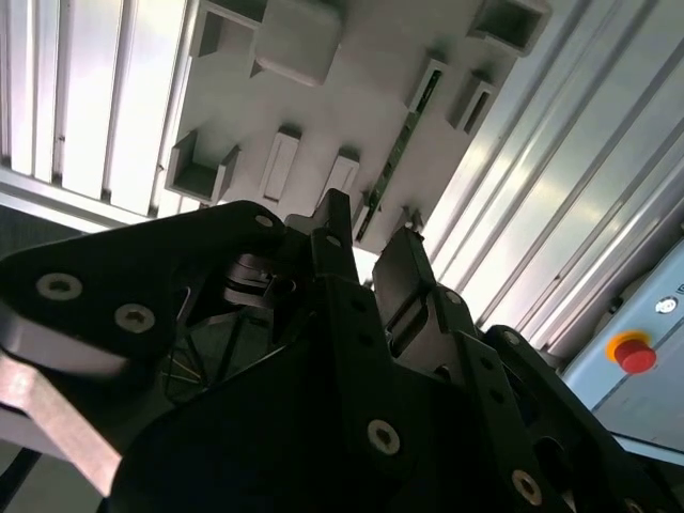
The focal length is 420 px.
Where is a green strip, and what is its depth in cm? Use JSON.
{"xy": [414, 117], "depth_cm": 29.2}
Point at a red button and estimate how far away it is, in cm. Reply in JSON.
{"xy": [635, 357], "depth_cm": 35.6}
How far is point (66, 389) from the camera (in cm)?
6.2
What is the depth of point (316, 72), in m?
0.17
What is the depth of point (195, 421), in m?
0.06
